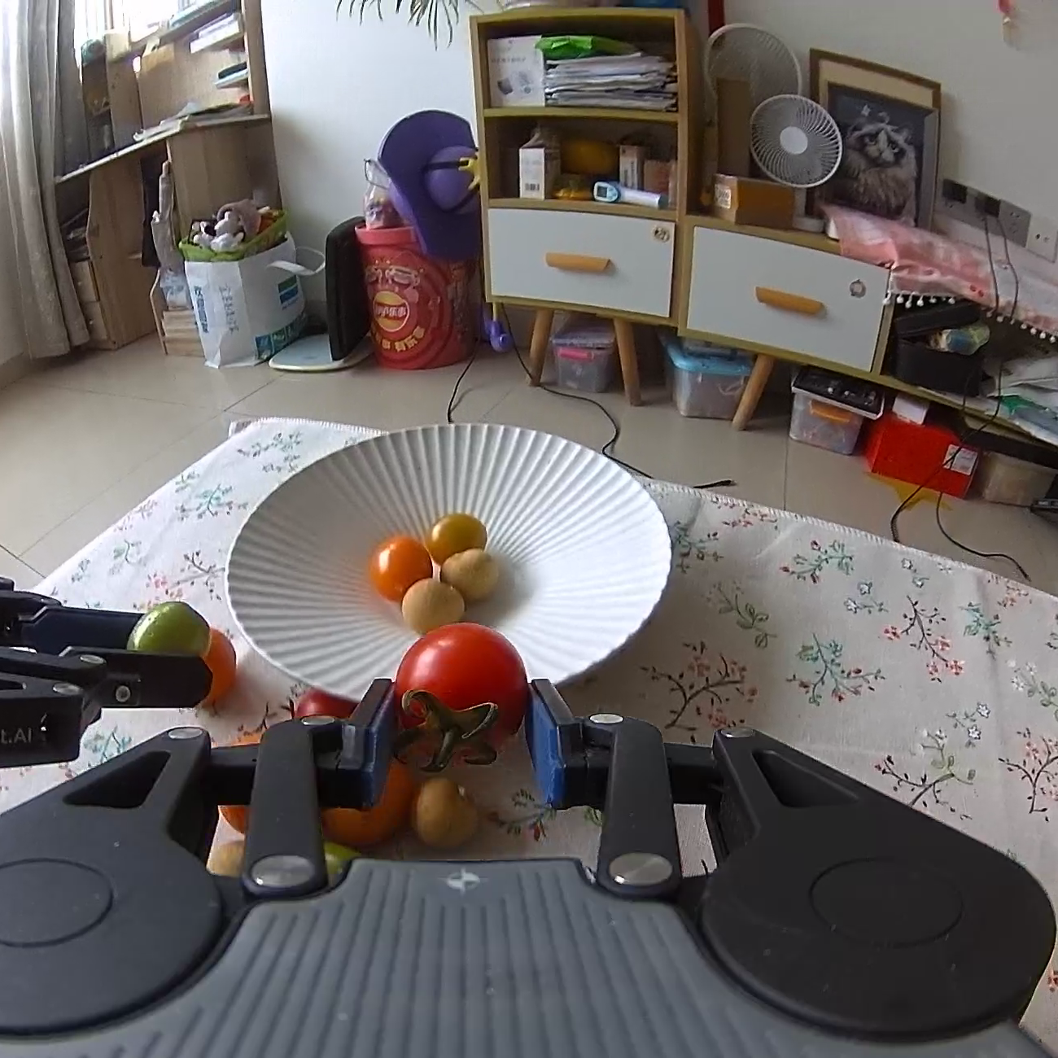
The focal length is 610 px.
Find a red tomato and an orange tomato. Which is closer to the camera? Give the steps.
Red tomato: at (467, 666), depth ≈ 12.9 cm
Orange tomato: at (400, 560), depth ≈ 28.1 cm
Compare the depths: 12.9 < 28.1
Closer to the camera: red tomato
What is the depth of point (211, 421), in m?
1.24
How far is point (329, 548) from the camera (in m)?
0.31
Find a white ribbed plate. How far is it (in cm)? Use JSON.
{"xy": [576, 534], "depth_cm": 30.1}
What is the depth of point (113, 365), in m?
1.66
